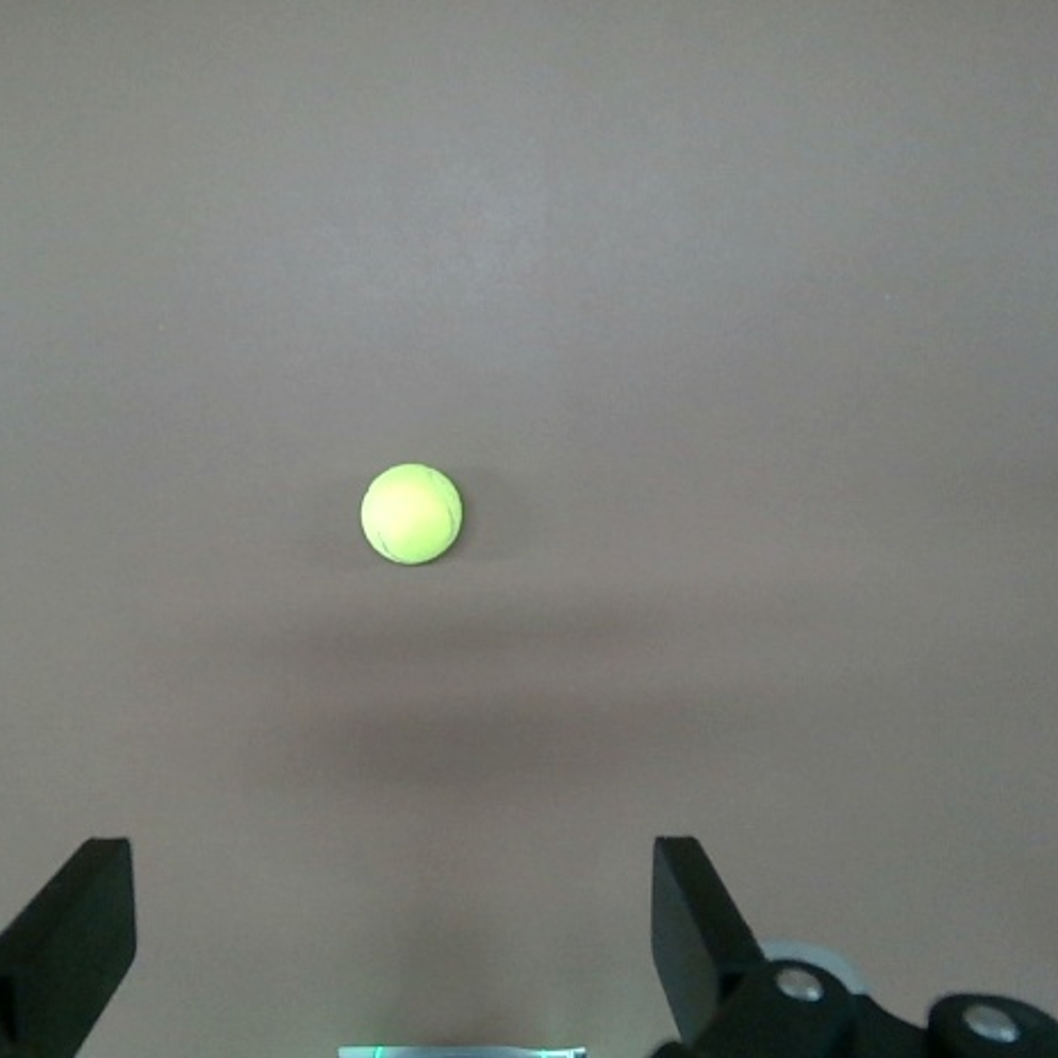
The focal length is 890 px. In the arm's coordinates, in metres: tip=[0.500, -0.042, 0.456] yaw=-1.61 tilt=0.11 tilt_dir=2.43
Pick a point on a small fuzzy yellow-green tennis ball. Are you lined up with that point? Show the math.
Small fuzzy yellow-green tennis ball: pixel (412, 501)
Spot straight below the gripper: (485, 494)
Error right in the picture: about -0.045 m
Error up in the picture: about 0.002 m
Picture right, in the arm's axes = (cos(yaw), sin(yaw)) = (cos(-1.61), sin(-1.61)) = (-0.039, -0.999)
Picture up, in the arm's axes = (-sin(yaw), cos(yaw)) = (0.999, -0.039)
Move = error right * picture right + error up * picture up = -0.045 * (-0.039, -0.999) + 0.002 * (0.999, -0.039) = (0.004, 0.045) m
New position = tip + move = (0.500, -0.042) + (0.004, 0.045) = (0.504, 0.003) m
Distance to move = sqrt(0.004^2 + 0.045^2) = 0.045 m
Lined up (within 0.02 m)? 0.045 >= 0.02, so no
